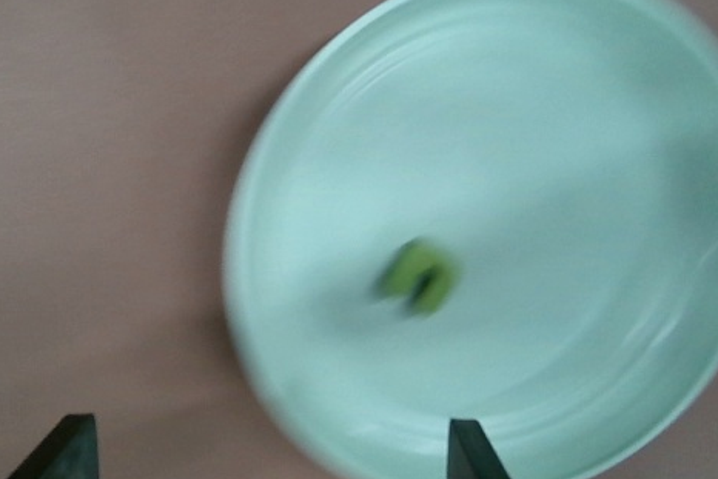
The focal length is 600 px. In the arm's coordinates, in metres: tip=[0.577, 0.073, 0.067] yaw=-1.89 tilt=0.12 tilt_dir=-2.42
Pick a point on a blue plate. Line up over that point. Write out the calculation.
Blue plate: pixel (540, 119)
Going straight down, the gripper lands at: (269, 357)
Gap right in the image: about 0.103 m
Gap up in the image: about 0.083 m
Image right, in the arm's axes = (cos(yaw), sin(yaw)) = (cos(-1.89), sin(-1.89)) = (-0.314, -0.949)
Image up, in the arm's axes = (-sin(yaw), cos(yaw)) = (0.949, -0.314)
Move = gap right * image right + gap up * image up = 0.103 * (-0.314, -0.949) + 0.083 * (0.949, -0.314) = (0.046, -0.124) m
Target = tip + move = (0.577, 0.073) + (0.046, -0.124) = (0.623, -0.051) m
Distance to move = sqrt(0.046^2 + (-0.124)^2) = 0.132 m
Already lined up (within 0.02 m)? 0.132 >= 0.02, so no
